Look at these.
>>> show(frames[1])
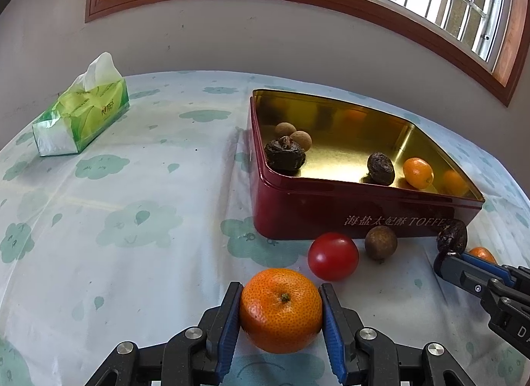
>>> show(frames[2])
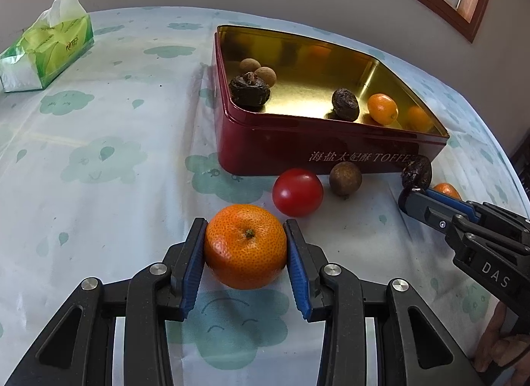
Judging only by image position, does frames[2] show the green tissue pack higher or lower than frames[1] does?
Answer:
higher
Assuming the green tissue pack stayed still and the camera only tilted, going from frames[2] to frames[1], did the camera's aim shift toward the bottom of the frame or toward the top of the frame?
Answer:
toward the top of the frame
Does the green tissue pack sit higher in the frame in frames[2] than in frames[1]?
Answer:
yes
